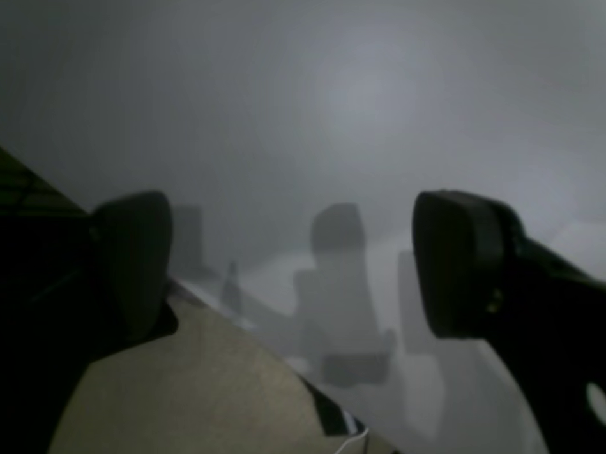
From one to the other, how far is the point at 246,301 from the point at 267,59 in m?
0.128

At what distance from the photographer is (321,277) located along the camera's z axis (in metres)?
0.174

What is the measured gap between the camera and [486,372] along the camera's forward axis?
0.157 metres

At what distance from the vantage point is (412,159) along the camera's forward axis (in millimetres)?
166

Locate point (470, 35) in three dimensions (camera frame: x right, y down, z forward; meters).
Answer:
(0.078, -0.090, 0.163)

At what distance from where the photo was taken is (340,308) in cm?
17.1

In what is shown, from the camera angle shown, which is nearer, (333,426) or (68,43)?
(68,43)

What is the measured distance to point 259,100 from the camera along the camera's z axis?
18.4cm

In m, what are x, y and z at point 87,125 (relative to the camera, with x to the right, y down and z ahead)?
(-0.129, -0.061, 0.206)

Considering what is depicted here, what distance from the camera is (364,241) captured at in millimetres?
169

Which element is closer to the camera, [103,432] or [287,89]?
[287,89]

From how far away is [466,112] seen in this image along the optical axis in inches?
6.38

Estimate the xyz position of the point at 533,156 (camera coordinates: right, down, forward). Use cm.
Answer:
(10.3, -3.2, 15.5)

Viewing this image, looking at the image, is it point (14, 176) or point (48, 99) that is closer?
point (48, 99)

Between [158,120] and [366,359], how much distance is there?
0.560ft

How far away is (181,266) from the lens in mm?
190

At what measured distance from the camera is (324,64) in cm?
17.7

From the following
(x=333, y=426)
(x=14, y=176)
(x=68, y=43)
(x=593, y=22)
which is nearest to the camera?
(x=593, y=22)

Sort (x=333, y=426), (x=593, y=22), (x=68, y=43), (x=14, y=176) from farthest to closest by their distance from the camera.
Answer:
(x=333, y=426), (x=14, y=176), (x=68, y=43), (x=593, y=22)

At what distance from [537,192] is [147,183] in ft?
0.648

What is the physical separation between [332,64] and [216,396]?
1084mm

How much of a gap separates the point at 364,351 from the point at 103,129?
19.3 cm

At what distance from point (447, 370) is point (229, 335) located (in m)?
0.957
